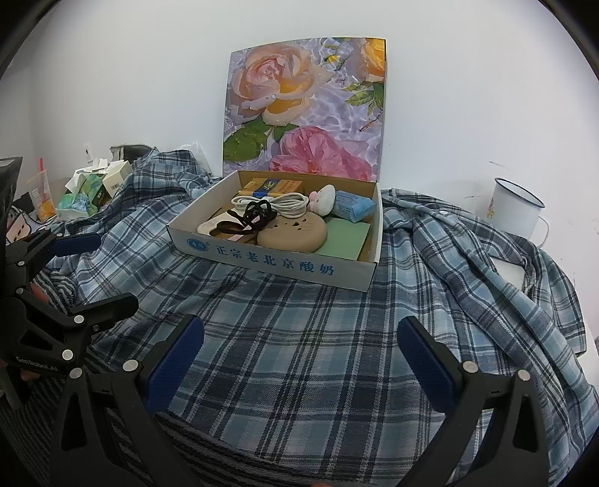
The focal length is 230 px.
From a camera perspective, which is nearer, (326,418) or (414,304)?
(326,418)

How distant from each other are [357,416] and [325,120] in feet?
1.23

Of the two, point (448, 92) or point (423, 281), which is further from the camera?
point (448, 92)

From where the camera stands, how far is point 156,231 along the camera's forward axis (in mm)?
308

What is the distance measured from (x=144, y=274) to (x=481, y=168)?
1.871ft

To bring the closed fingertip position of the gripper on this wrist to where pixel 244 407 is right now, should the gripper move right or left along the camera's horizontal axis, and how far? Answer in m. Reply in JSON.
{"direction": "left", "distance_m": 0.038}

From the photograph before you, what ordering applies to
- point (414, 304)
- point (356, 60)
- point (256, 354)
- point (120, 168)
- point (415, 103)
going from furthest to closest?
point (120, 168) > point (415, 103) > point (356, 60) > point (414, 304) > point (256, 354)

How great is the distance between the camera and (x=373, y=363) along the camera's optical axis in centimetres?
15.1

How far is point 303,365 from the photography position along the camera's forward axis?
0.502 feet

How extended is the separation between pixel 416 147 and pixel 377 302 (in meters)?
0.31

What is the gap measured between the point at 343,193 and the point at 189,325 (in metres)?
0.26

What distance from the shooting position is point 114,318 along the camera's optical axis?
10.3cm

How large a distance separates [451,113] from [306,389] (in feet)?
1.50

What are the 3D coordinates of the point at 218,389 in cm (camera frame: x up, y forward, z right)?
(-10.0, 13.6, -5.8)

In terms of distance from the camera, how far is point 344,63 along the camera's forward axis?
0.890 feet

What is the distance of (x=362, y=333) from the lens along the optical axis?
0.566 feet

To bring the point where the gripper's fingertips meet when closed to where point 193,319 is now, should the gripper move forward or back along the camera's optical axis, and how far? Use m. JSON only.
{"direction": "back", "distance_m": 0.037}

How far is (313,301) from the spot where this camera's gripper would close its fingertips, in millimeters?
73

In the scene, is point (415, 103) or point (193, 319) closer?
point (193, 319)

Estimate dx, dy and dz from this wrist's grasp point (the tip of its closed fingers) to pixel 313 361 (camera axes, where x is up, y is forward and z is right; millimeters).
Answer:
(-45, 26, 10)

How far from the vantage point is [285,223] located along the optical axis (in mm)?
271

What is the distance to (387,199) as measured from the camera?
12.28 inches

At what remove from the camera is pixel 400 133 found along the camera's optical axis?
0.35 m

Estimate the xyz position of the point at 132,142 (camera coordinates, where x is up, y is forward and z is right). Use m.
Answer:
(0.335, 0.522, -0.519)

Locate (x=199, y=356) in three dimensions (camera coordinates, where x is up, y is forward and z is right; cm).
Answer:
(-8.4, 15.6, -7.9)

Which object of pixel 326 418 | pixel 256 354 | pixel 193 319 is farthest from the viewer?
pixel 256 354

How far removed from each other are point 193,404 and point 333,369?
0.346 ft
